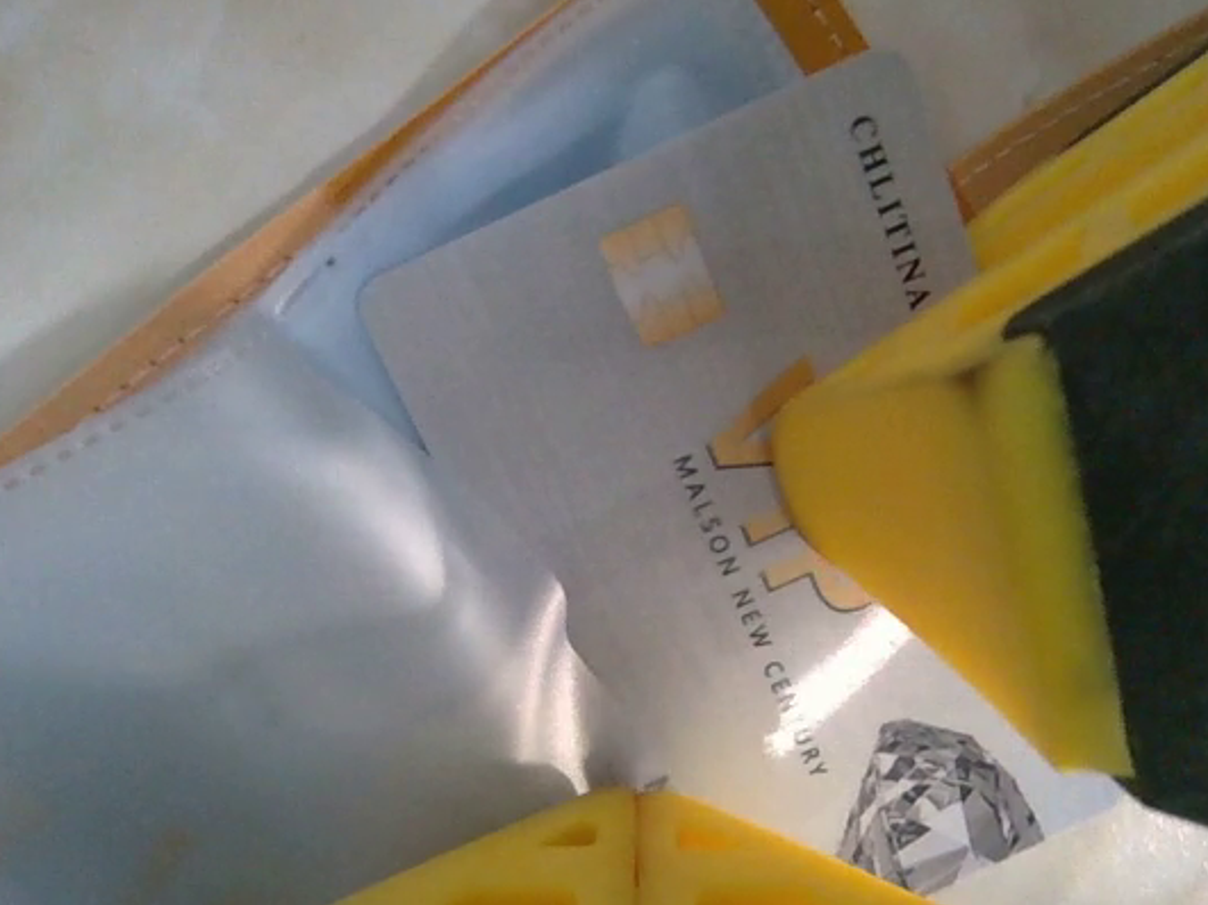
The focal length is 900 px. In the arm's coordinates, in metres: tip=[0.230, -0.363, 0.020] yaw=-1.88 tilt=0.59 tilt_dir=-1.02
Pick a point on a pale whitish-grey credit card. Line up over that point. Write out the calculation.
Pale whitish-grey credit card: pixel (594, 355)
Spot straight below the gripper: (634, 836)
Offset right in the image ≈ -0.008 m
Offset up in the image ≈ 0.049 m
Image right, in the arm's axes = (cos(yaw), sin(yaw)) = (cos(-1.88), sin(-1.88)) = (-0.304, -0.953)
Image up, in the arm's axes = (-sin(yaw), cos(yaw)) = (0.953, -0.304)
Move = offset right × image right + offset up × image up = -0.008 × (-0.304, -0.953) + 0.049 × (0.953, -0.304) = (0.049, -0.007) m
New position = tip + move = (0.230, -0.363) + (0.049, -0.007) = (0.279, -0.370) m
Length of the move = √(0.049² + (-0.007)²) = 0.049 m
Already lined up (within 0.02 m)? 0.049 ≥ 0.02, so no
